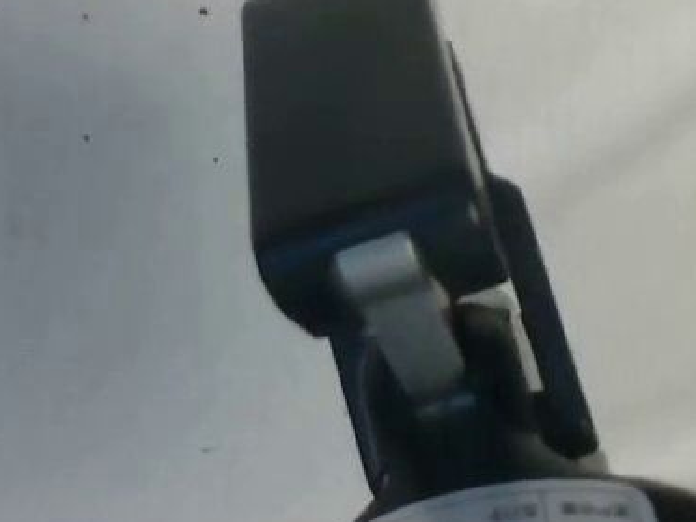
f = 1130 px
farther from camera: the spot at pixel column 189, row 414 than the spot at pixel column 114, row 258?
Yes.

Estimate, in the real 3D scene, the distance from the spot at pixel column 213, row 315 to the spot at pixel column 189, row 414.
About 6.1 cm.

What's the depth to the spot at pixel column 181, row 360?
About 48.3 cm.

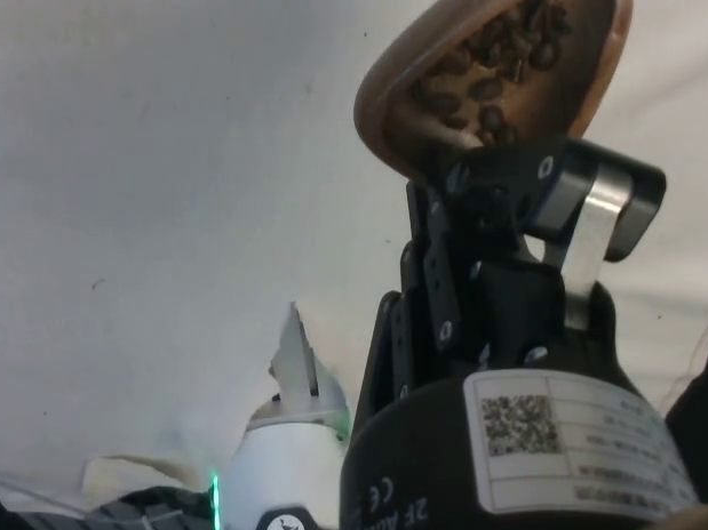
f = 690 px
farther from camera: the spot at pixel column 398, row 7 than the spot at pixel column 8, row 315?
No.

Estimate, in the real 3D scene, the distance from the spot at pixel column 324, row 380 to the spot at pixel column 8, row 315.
About 29.3 cm.

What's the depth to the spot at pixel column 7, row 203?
About 46.8 cm.

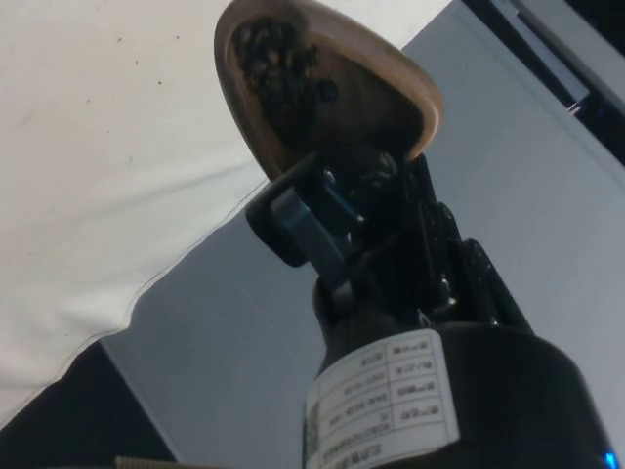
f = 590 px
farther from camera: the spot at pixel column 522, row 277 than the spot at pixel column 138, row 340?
No.

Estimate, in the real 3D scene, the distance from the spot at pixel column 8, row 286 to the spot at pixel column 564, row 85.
About 120.5 cm.

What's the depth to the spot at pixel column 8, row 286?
About 59.7 cm.

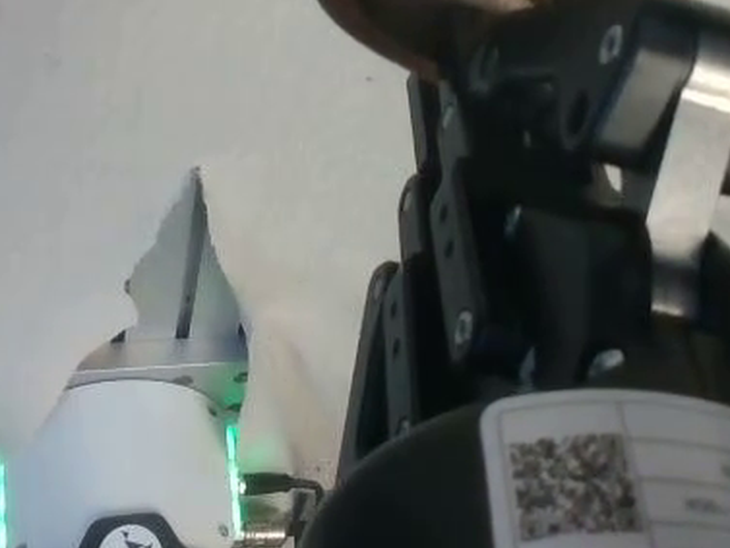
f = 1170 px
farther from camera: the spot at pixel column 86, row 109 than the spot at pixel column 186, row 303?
No.

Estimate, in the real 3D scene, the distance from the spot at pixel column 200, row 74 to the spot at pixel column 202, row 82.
About 0.5 cm.

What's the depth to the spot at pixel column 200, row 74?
About 55.4 cm.

